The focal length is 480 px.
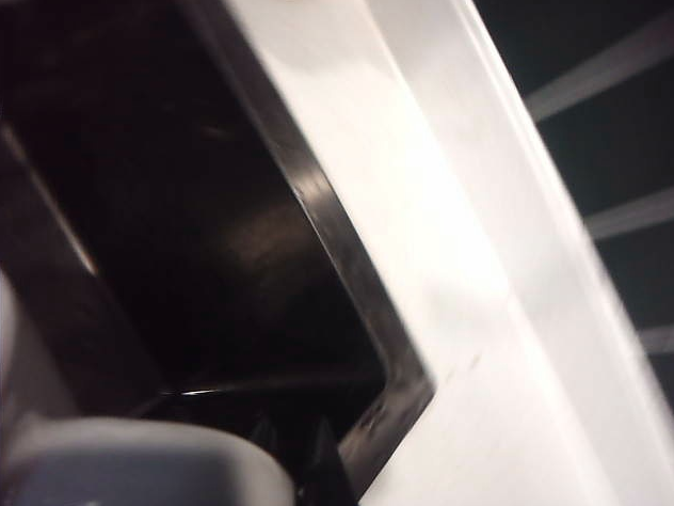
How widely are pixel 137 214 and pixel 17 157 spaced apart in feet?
0.384

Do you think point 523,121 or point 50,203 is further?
point 50,203

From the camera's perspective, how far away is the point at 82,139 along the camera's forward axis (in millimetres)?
285

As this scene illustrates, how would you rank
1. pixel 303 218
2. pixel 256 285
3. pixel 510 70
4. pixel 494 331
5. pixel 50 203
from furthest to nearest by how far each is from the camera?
pixel 50 203, pixel 494 331, pixel 510 70, pixel 256 285, pixel 303 218

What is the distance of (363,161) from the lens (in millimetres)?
263

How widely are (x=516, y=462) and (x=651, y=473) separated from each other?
100 mm

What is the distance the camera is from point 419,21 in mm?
283

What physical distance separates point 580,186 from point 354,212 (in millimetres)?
138

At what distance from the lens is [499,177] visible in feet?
0.962

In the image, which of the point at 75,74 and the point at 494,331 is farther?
the point at 494,331

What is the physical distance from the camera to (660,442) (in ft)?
0.998

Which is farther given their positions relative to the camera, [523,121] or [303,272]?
[523,121]

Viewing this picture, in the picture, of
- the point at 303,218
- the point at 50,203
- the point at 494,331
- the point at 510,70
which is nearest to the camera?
the point at 303,218

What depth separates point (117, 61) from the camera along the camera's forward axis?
0.237 metres

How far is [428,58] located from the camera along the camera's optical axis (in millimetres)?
289

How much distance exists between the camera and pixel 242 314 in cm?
26.2

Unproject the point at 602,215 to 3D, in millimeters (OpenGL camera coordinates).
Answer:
(153, 22, -280)

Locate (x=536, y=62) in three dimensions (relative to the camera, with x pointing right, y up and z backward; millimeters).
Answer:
(111, 105, -268)

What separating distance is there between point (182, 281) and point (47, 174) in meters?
0.131

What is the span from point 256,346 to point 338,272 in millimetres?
76

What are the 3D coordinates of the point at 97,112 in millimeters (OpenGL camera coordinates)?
(-130, 76, -265)

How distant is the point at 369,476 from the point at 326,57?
0.212 metres

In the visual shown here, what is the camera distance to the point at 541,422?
316 millimetres
